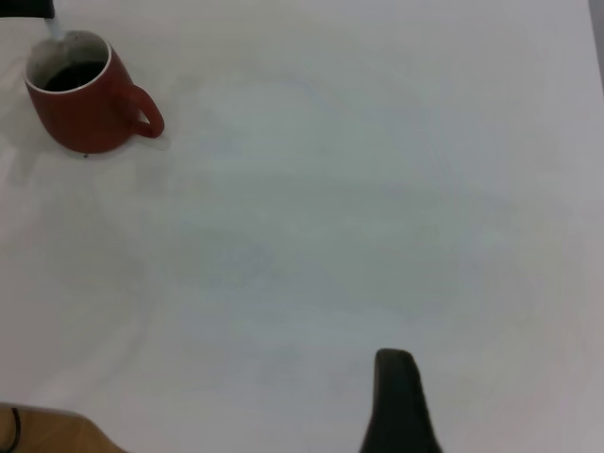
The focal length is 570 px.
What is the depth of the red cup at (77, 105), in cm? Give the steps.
Physical size: about 9.8 cm
Edge pixels: (46, 129), (125, 69)
Apparent size = sqrt((125 - 46)^2 + (129 - 69)^2) = 99 px
Depth = focal length * physical size / apparent size = 570 * 9.8 / 99 = 56.4 cm
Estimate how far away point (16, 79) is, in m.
0.621
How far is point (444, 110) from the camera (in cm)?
59.5
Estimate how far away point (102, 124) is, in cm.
54.7
